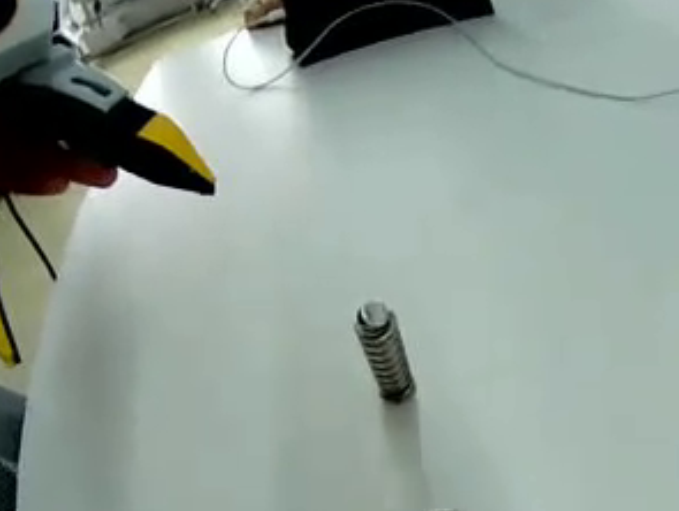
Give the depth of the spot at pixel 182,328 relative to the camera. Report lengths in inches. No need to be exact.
The depth is 11 in.
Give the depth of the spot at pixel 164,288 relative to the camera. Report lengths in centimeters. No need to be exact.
Approximately 30 cm.
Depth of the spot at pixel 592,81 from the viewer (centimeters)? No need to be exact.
Looks like 36 cm.
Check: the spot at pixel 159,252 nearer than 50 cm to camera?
Yep.
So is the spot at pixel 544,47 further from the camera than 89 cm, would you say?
Nope.
